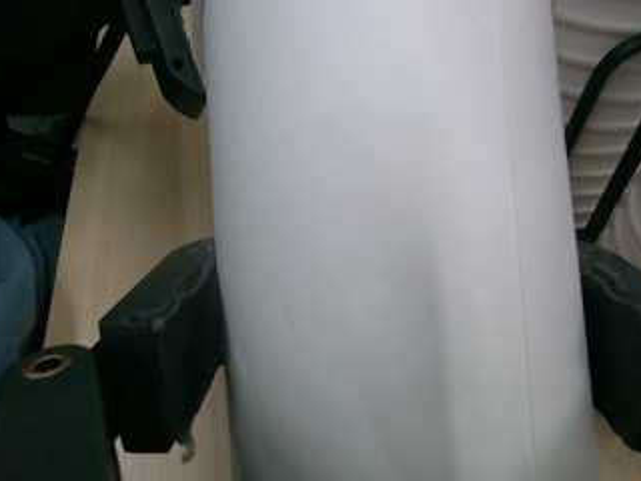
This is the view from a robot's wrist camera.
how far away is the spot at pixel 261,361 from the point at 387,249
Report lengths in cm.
2.8

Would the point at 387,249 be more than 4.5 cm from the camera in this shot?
Yes.

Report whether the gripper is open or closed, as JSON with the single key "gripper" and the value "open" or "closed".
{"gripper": "closed"}

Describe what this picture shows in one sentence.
A close-up view of a smooth, pale, rounded object with a thin seam along its side, set between dark pads above a light wood-grain surface.

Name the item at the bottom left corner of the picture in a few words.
Black gripper finger with a brass-coloured ring

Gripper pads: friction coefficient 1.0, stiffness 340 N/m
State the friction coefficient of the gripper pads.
1.0

